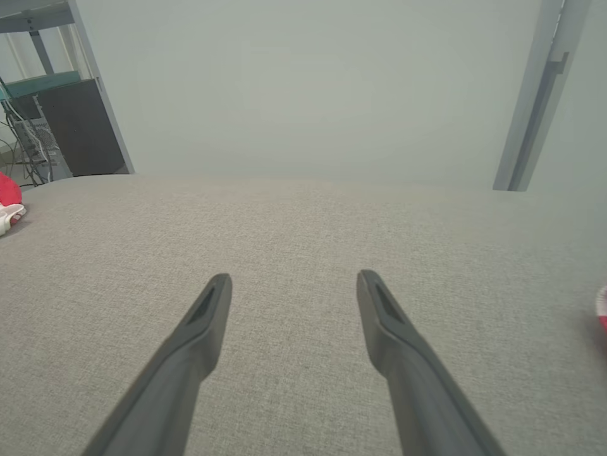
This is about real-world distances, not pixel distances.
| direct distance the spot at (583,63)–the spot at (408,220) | 0.514 meters |
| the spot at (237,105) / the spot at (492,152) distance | 0.567 meters |
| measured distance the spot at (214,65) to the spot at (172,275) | 0.612 meters |
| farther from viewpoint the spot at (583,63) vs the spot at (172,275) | the spot at (583,63) |
